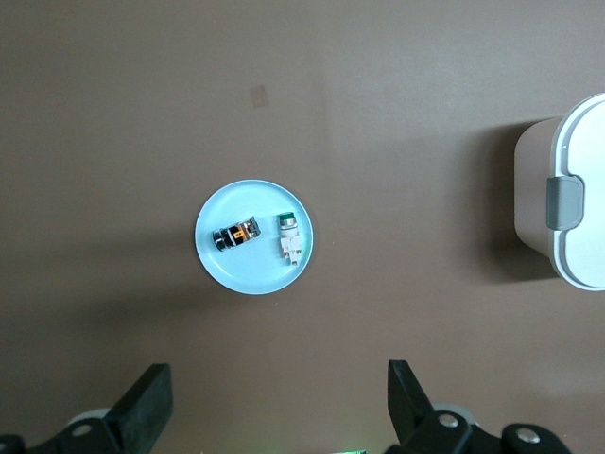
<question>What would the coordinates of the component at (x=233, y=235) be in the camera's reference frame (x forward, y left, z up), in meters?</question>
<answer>[0.555, 0.108, -0.007]</answer>
